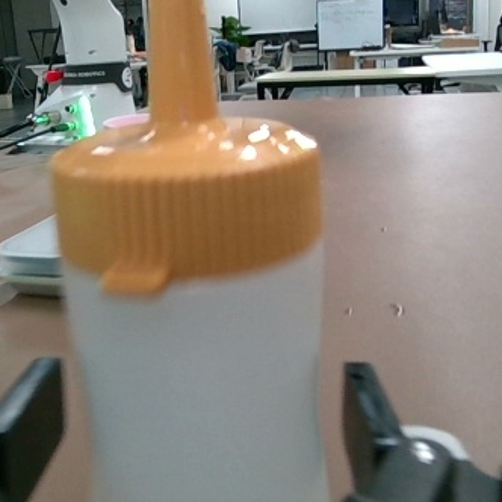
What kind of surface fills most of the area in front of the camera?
A brown tabletop
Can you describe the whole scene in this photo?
A white squeeze bottle with an orange cap and nozzle stands close to the camera on a brown tabletop, with dark gripper fingers on either side of it. Behind it are a white robot arm with a glowing green light and the edge of a pale tray. Farther back, the room has tables, chairs, a plant and a whiteboard with writing on it.
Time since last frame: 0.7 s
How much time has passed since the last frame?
0.7 seconds have passed since the last frame.
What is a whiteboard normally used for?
It is used for writing or drawing notes that can be wiped off.
As viewed from the wrist camera, by how much is the bottle at (189, 257) above or below the gripper's line? No need to be exact. Write numbers in words.
five centimetres up
